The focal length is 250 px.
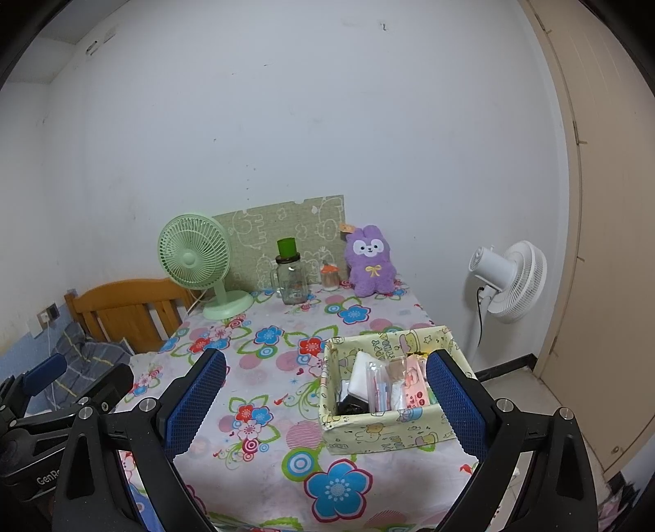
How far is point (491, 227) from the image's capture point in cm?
78.4

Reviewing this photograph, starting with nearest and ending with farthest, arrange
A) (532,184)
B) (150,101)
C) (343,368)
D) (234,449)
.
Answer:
(234,449) < (343,368) < (150,101) < (532,184)

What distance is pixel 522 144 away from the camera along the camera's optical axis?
2.131 ft

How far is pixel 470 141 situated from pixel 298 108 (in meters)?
0.586

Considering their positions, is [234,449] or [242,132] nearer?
[234,449]

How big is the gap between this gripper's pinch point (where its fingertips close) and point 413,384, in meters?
0.221

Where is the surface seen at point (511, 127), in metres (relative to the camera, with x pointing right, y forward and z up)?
(0.709, 0.629, 0.583)

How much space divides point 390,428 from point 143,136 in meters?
1.083

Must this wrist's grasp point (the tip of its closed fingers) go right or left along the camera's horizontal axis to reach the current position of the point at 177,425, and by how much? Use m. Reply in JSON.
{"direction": "left", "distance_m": 0.051}

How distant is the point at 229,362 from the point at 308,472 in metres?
0.317

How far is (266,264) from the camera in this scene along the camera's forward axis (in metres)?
0.834

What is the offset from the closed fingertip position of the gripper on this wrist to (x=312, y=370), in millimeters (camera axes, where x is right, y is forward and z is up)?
(-26, 330, -134)

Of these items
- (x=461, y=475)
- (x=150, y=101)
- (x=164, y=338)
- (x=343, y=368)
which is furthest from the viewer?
(x=164, y=338)

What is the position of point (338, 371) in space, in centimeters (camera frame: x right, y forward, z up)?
(2.0, 38.2, -14.5)

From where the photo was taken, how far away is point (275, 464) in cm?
27.6

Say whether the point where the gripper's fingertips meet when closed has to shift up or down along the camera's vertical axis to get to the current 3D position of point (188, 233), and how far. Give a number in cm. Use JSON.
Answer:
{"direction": "up", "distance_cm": 15.5}

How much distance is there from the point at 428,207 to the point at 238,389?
75.6cm

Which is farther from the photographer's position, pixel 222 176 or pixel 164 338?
pixel 164 338

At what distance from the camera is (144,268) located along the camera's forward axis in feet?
2.677

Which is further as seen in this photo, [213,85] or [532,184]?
[532,184]

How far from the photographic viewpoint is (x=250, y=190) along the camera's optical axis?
73.8cm

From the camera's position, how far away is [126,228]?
754mm

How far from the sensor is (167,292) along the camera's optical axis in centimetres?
81.9

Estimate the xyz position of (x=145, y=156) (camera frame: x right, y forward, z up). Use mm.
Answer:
(-651, 660, 450)

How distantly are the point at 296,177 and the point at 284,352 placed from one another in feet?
1.686

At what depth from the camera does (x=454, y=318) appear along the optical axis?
92.1 centimetres

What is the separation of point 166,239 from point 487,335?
51.76 inches
